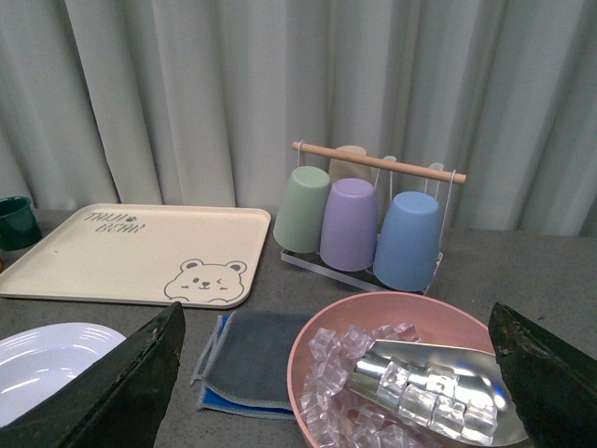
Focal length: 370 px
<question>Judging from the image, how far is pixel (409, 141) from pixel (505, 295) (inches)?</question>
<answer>Around 12.0 inches.</answer>
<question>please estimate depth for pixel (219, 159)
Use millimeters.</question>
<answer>Pixel (219, 159) sits about 666 millimeters away.</answer>
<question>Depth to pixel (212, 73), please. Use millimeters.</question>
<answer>It's 587 millimeters away.</answer>
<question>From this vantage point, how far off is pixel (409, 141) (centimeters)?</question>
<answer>The depth is 66.7 centimeters.</answer>
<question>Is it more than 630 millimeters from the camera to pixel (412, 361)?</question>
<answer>nope</answer>
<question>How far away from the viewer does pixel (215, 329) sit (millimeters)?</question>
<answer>Looks like 456 millimeters.</answer>
